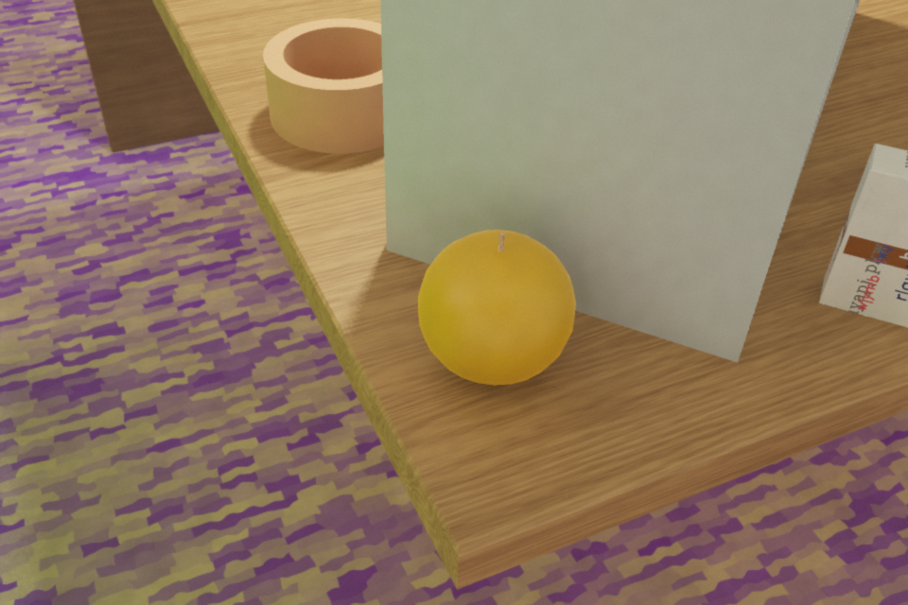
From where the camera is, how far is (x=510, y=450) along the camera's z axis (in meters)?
0.455

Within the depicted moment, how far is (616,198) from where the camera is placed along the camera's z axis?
0.473 metres

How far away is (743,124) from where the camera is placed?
1.379 feet

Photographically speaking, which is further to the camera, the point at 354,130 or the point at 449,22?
the point at 354,130

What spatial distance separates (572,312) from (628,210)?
60 mm

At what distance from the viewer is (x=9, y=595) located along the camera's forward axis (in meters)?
1.180

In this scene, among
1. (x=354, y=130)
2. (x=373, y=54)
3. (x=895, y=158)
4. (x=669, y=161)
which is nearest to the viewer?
(x=669, y=161)

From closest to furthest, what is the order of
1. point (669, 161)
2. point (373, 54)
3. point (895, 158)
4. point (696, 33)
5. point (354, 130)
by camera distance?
point (696, 33)
point (669, 161)
point (895, 158)
point (354, 130)
point (373, 54)

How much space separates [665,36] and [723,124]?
4.8cm

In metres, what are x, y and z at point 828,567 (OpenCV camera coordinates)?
(0.488, 0.346, 1.242)

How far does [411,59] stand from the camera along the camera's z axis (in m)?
0.474

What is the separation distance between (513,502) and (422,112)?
203mm

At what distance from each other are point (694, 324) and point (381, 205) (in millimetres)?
211

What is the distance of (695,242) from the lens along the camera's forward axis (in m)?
0.469

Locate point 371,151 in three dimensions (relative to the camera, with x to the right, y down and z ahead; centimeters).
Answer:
(-5.6, -10.2, 64.4)

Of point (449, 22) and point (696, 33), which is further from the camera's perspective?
point (449, 22)

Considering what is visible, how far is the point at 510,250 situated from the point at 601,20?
112 millimetres

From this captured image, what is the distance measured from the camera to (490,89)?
466 millimetres

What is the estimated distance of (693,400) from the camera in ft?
1.583

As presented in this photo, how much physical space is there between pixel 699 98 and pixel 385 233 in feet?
0.728

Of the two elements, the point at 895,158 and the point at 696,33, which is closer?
the point at 696,33

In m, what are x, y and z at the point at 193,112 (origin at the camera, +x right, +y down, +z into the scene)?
(-0.528, -0.386, 1.928)

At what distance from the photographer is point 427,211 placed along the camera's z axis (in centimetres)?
53.2
